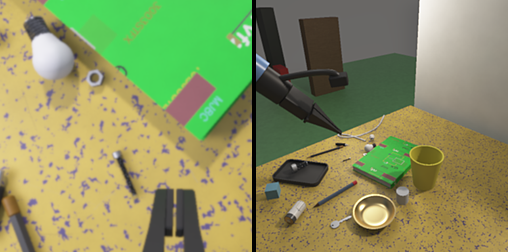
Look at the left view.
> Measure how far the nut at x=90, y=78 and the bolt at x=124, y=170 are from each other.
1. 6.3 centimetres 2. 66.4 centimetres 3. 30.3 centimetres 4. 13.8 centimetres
1. 6.3 centimetres
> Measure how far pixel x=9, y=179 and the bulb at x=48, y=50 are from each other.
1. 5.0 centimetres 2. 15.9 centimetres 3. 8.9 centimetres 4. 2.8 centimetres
3. 8.9 centimetres
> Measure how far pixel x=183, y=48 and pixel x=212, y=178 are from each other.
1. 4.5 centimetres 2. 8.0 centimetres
2. 8.0 centimetres
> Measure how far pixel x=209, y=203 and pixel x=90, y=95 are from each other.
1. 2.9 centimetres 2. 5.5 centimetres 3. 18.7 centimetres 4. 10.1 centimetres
4. 10.1 centimetres
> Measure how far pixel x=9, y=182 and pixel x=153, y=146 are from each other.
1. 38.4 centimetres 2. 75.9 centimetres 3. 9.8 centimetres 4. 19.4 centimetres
3. 9.8 centimetres
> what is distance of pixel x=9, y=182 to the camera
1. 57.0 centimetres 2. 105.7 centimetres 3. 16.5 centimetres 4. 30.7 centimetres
4. 30.7 centimetres
